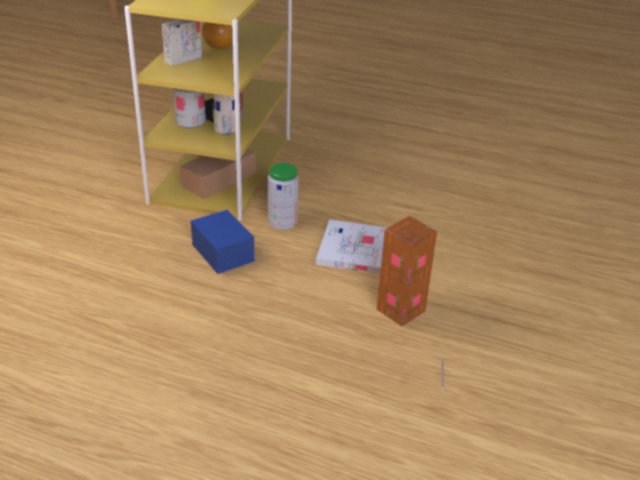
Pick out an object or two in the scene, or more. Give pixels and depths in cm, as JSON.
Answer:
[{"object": "jar", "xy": [188, 108], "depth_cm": 182.1}]

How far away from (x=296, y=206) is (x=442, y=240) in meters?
0.345

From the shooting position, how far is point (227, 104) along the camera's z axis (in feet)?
5.867

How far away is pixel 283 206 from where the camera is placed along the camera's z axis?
1.774m

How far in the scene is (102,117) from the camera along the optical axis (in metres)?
2.251

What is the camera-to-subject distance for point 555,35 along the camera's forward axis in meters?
2.933

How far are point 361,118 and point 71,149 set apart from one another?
82.1cm

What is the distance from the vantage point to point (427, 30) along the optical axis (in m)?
2.927

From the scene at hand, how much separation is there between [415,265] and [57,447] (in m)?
0.704

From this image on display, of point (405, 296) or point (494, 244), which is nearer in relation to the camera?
point (405, 296)

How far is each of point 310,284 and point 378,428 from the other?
0.408 meters

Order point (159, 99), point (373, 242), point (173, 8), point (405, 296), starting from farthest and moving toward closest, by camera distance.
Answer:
point (159, 99) → point (373, 242) → point (173, 8) → point (405, 296)

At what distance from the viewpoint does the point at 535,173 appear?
2078 mm

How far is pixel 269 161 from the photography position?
2.056 meters

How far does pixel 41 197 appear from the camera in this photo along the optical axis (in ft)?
6.217

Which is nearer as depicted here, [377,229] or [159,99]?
[377,229]

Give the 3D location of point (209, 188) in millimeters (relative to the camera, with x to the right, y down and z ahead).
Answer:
(-266, -124, 1893)

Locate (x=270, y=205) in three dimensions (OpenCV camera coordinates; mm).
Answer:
(-113, -79, 1790)
